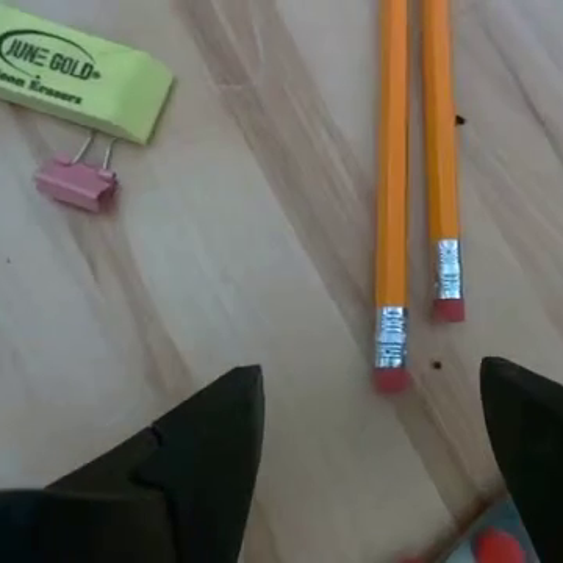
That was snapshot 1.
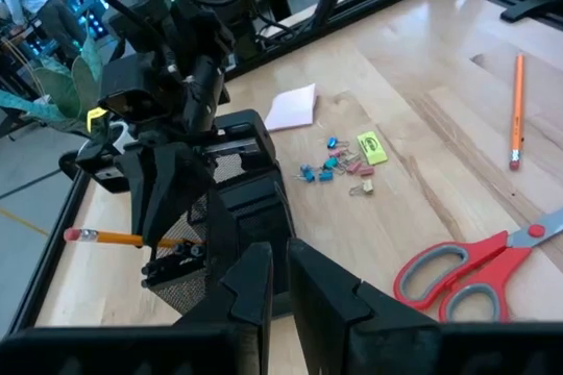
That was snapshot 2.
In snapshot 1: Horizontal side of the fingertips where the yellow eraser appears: left
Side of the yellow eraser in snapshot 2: right.
